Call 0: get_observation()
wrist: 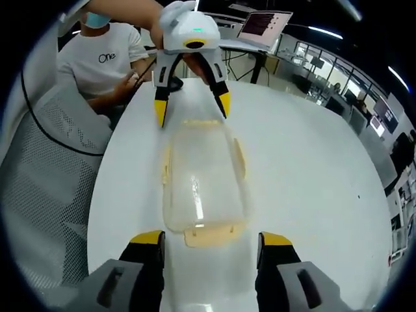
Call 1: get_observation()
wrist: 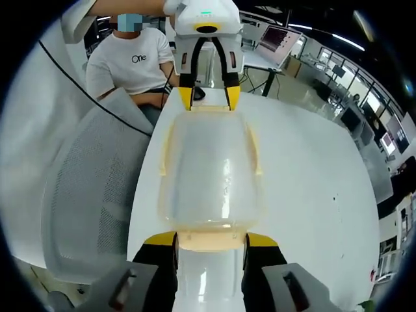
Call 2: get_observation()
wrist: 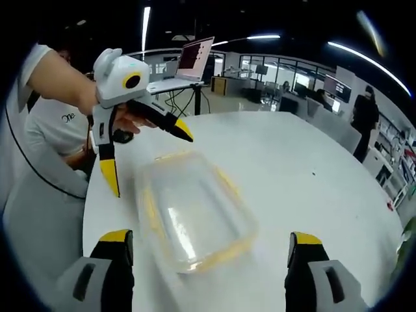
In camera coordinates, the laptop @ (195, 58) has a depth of 52.7 cm.
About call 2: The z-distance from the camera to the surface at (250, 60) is 452.7 cm.
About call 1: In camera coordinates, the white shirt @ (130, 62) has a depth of 45.4 cm.
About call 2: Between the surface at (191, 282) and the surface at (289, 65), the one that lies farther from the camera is the surface at (289, 65).
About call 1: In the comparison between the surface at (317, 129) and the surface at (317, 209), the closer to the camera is the surface at (317, 209).
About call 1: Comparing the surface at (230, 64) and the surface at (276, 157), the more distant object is the surface at (276, 157).
